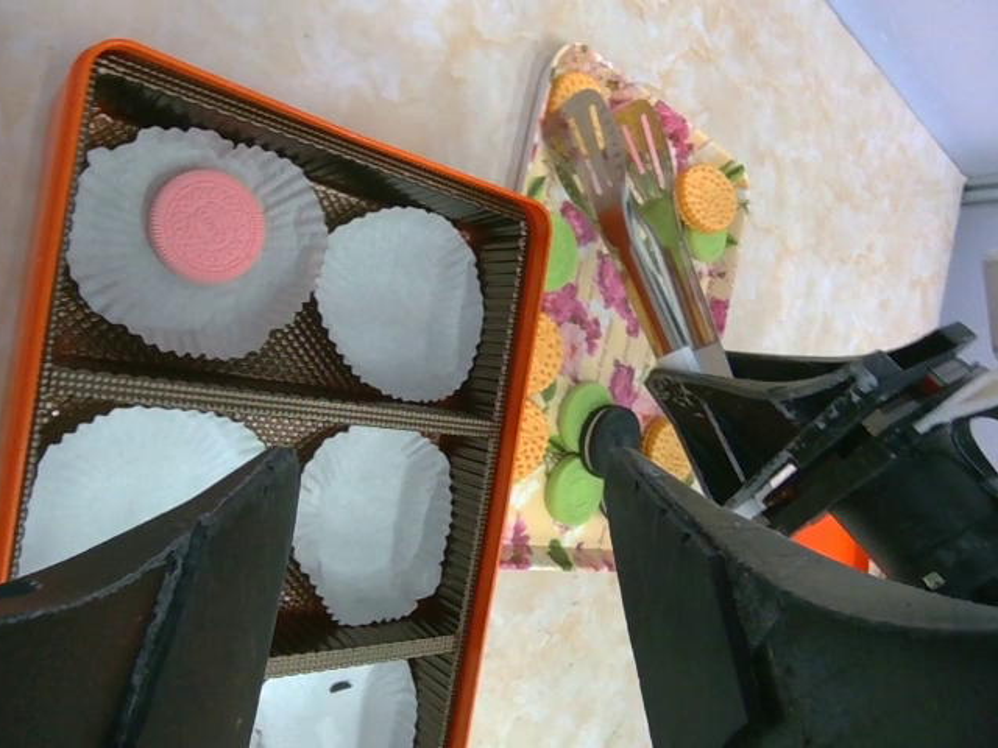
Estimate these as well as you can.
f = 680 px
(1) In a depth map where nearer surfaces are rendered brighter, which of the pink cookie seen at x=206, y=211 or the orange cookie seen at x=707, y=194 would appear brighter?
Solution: the pink cookie
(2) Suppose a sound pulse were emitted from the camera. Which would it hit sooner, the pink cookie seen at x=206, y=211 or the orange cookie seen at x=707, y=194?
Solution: the pink cookie
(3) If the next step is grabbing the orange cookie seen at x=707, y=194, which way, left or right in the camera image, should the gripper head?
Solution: right
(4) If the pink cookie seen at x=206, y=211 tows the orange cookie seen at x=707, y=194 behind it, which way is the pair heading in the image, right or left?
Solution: left
